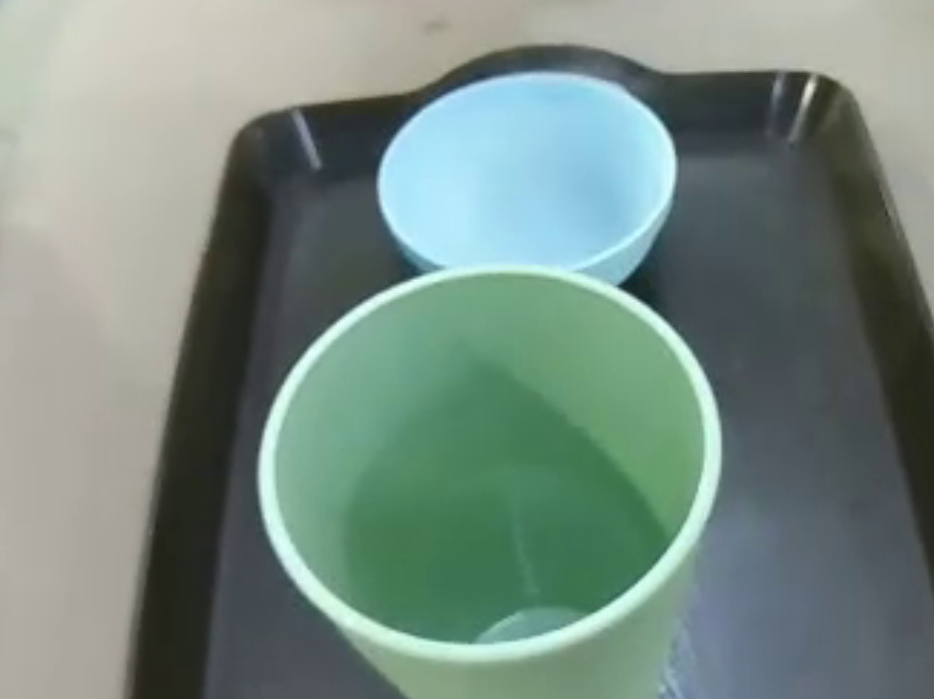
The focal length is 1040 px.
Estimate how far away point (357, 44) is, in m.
0.537
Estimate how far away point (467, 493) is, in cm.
26.7
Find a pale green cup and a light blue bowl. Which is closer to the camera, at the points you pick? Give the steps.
Pale green cup: at (487, 470), depth ≈ 26.4 cm
Light blue bowl: at (544, 168), depth ≈ 41.9 cm
Depths: 26.4 < 41.9
Closer: pale green cup
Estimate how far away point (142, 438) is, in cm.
39.2
